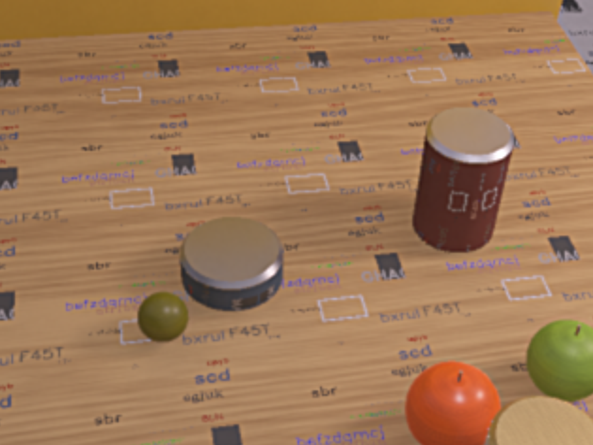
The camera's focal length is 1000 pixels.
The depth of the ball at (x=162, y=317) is 30 in.
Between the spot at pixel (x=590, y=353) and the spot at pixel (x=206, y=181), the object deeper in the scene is the spot at pixel (x=206, y=181).
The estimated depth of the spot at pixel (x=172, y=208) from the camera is 36 in.
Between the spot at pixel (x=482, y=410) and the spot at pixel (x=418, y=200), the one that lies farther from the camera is the spot at pixel (x=418, y=200).
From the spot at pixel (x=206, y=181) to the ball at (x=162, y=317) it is 8 in.
